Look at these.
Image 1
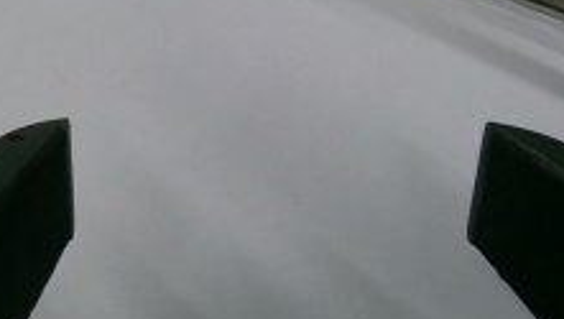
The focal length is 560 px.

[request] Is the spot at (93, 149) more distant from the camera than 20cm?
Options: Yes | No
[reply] No
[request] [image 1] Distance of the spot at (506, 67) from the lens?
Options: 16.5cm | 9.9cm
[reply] 16.5cm
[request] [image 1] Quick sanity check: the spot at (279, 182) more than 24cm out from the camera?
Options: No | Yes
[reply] No
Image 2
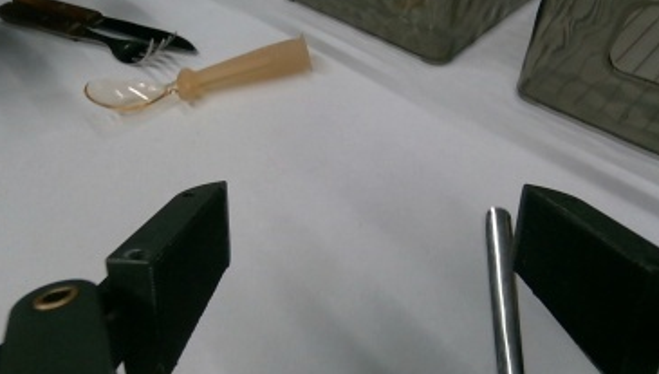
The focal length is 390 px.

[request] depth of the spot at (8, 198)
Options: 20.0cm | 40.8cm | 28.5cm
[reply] 20.0cm
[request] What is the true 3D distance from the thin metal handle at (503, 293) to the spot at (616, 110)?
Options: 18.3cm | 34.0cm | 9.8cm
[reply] 9.8cm
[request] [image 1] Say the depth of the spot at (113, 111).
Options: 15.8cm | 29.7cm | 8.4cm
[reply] 15.8cm
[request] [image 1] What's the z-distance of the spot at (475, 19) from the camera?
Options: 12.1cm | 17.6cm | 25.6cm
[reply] 17.6cm
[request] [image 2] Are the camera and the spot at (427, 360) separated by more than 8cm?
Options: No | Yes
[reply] Yes
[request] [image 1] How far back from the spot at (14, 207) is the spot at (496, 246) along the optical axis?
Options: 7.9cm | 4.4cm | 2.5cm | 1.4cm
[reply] 2.5cm
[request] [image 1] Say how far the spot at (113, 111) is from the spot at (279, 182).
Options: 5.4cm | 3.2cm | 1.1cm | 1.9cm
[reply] 5.4cm
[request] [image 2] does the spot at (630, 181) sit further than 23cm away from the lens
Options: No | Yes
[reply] No
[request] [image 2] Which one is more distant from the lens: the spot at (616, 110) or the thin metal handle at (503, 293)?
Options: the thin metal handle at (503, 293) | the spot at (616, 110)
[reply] the spot at (616, 110)
